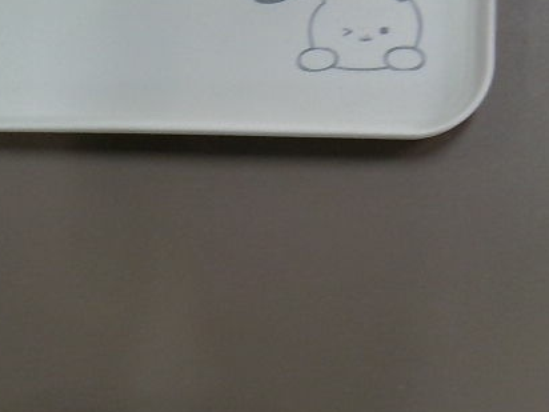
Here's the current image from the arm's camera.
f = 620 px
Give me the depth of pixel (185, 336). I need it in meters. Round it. 0.29 meters.
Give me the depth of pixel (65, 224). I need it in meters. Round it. 0.31 meters.
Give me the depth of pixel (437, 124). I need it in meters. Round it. 0.28 meters.
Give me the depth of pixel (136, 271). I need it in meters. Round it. 0.30 meters.
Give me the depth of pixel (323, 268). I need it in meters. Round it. 0.29 meters.
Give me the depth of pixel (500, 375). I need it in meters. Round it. 0.27 meters.
